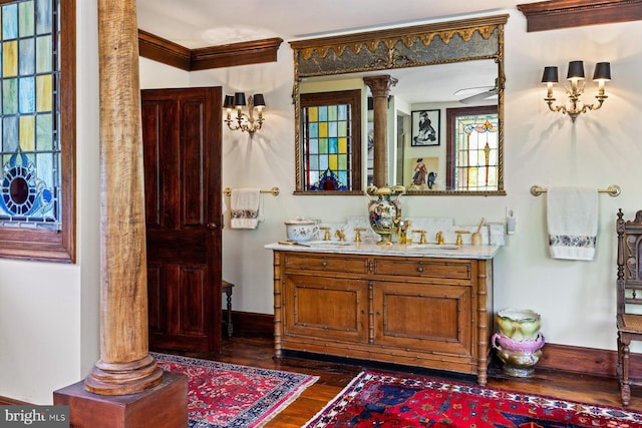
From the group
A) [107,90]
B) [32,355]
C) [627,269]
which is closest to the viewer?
[107,90]

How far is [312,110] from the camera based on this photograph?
4.45 metres

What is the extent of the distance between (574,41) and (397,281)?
207 cm

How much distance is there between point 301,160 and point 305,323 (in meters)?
1.42

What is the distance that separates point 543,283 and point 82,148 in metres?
3.12

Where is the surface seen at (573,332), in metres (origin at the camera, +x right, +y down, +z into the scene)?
(1.78, 0.83, 3.65)

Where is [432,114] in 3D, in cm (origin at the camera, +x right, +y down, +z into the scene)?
(86, -76, 398)

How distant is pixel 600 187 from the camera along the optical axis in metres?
3.56

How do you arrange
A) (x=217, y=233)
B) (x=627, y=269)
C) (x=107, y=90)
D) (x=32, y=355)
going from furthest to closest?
(x=217, y=233) → (x=627, y=269) → (x=32, y=355) → (x=107, y=90)

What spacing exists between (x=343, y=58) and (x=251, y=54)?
905mm

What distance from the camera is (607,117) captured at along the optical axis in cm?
354

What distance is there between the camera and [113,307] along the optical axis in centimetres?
215

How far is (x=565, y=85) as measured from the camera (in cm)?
364

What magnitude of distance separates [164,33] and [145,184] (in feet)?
4.21

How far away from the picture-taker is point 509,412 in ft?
9.57

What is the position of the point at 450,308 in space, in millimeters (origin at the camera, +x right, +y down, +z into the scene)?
(863, 626, 3441)

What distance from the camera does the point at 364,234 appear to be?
4262 mm

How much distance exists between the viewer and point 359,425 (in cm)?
275

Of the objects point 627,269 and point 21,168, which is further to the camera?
point 627,269

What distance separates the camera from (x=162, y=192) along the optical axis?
4.15 meters

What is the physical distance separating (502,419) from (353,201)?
6.77 ft

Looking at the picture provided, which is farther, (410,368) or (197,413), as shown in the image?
(410,368)
